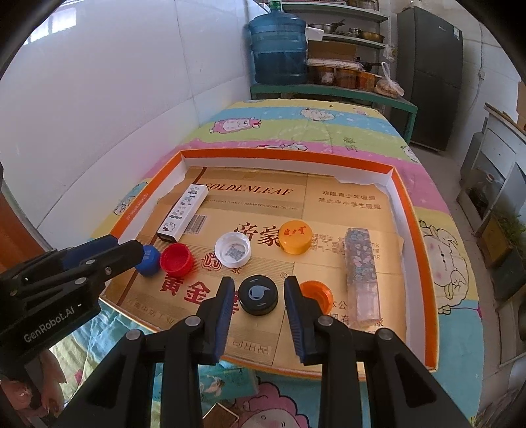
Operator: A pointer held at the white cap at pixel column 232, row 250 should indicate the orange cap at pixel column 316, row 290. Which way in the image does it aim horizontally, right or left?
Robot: right
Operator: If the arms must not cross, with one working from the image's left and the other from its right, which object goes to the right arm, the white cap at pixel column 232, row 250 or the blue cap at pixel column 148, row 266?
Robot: the white cap
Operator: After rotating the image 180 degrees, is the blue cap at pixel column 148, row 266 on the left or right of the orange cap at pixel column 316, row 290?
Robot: right
